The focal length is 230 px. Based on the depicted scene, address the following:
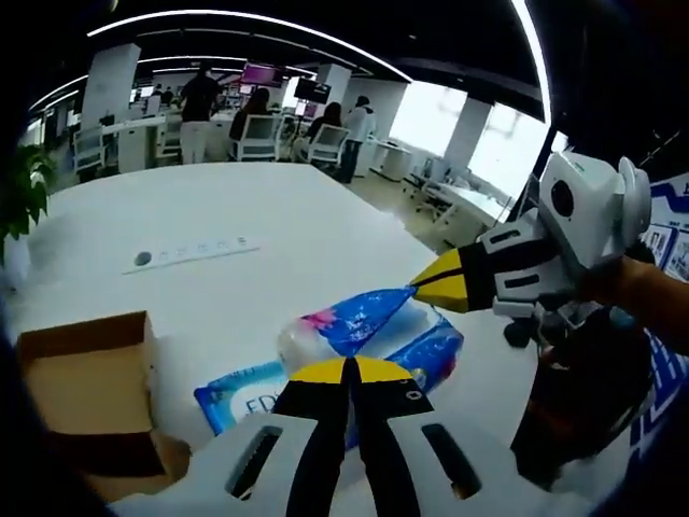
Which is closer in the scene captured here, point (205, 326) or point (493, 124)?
point (205, 326)

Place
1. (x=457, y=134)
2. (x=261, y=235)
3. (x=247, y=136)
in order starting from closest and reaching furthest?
(x=261, y=235)
(x=247, y=136)
(x=457, y=134)

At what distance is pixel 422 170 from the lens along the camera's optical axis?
427.0 cm

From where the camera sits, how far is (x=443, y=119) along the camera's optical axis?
161.27 inches

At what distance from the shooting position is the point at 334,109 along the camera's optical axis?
2.561 m

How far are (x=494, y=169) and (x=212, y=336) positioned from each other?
15.980ft

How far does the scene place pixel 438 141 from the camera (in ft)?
14.143

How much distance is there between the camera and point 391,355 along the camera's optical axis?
0.431 ft

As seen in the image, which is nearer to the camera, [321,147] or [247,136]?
[247,136]

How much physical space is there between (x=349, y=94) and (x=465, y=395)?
24.143ft

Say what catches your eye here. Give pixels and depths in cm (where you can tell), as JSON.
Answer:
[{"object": "white power strip", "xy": [193, 251], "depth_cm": 34.7}, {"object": "broad white table", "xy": [269, 225], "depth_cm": 49.5}, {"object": "open brown cardboard shoe box", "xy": [75, 372]}, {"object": "blue plastic soft pack", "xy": [366, 329], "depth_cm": 13.4}]

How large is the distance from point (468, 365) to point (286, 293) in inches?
13.10

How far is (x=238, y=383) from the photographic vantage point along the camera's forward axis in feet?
0.591

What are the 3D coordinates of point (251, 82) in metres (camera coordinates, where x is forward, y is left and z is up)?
(2.125, 1.329, 2.285)

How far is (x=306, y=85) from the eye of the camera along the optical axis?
2.818 m

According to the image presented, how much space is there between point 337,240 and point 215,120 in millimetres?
2724

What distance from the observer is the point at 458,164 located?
404.8 centimetres

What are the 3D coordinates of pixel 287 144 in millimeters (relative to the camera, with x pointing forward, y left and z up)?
(3262, 1037, 1792)
